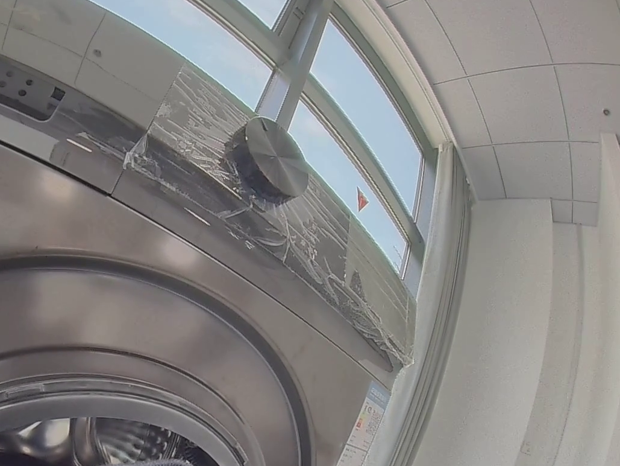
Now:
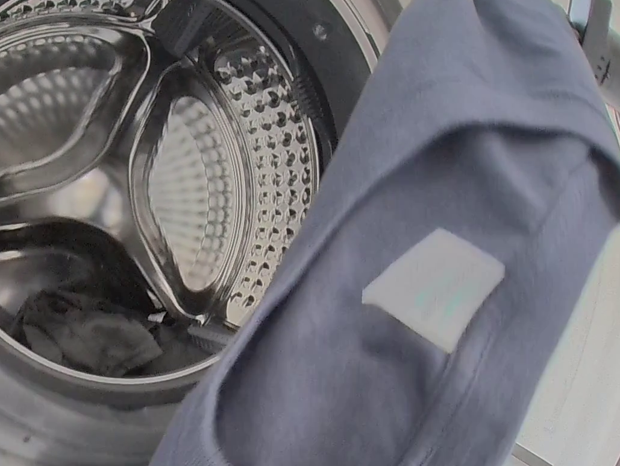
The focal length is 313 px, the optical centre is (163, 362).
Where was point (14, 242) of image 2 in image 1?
out of view
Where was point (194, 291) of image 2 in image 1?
out of view
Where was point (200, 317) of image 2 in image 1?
out of view
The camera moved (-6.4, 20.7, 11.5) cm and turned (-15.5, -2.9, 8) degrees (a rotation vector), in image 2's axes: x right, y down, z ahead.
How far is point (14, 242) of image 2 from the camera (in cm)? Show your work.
In image 1: out of view, so can't triangulate
Estimated depth ~ 34.8 cm
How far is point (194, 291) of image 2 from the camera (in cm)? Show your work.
In image 1: out of view, so can't triangulate
Estimated depth ~ 48.6 cm
